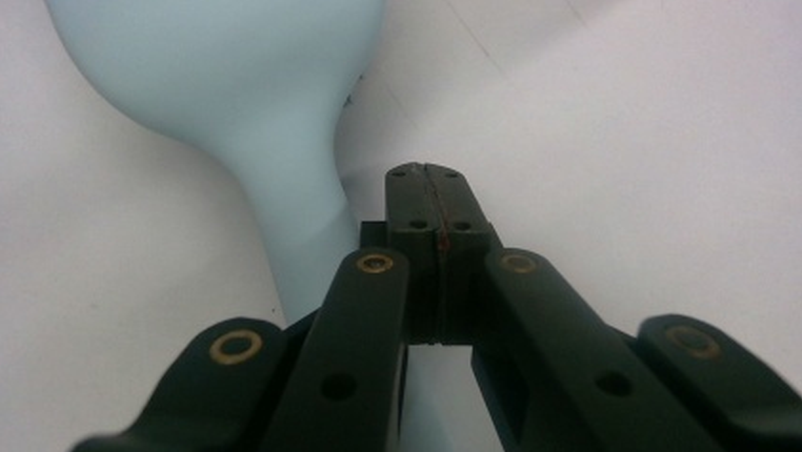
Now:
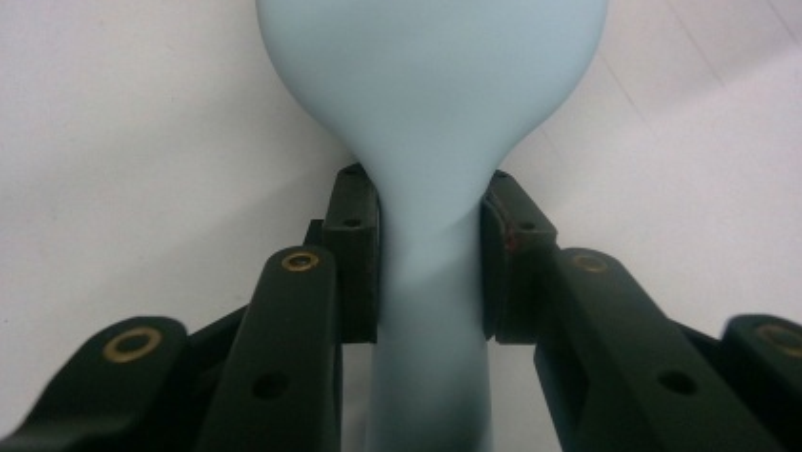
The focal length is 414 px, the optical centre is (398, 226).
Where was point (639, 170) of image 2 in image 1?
[501, 125]
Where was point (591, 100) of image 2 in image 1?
[445, 55]
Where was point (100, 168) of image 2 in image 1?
out of view
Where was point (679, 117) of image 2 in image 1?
[541, 63]
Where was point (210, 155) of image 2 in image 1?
[48, 163]
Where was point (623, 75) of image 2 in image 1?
[479, 24]
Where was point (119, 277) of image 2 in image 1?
out of view
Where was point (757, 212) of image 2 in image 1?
[629, 155]
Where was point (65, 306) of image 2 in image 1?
out of view
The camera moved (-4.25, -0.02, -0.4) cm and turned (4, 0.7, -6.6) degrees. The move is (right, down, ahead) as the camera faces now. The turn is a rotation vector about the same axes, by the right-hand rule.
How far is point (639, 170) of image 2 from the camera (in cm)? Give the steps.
Same point in image 1: (501, 125)
Lens distortion: small
Corrected for the turn = (501, 125) rotated by (-4, -0.7, 6.6) degrees = (503, 167)
Shift in x = 503 - 639 = -136 px
Pixels from centre = 503 - 398 = 105 px
Depth = (focal length × move right - pixels from centre × move ahead) / shift = (414 × (-4.25) - 105 × (-0.4)) / (-136) = (-1759.5 - (-42)) / (-136) = -1717.5 / (-136) = 12.6 cm
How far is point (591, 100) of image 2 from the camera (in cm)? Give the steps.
Same point in image 1: (445, 55)
Lens distortion: small
Corrected for the turn = (445, 55) rotated by (-4, -0.7, 6.6) degrees = (456, 94)
Shift in x = 456 - 591 = -135 px
Pixels from centre = 456 - 398 = 58 px
Depth = (focal length × move right - pixels from centre × move ahead) / shift = (414 × (-4.25) - 58 × (-0.4)) / (-135) = (-1759.5 - (-23.2)) / (-135) = -1736.3 / (-135) = 12.9 cm
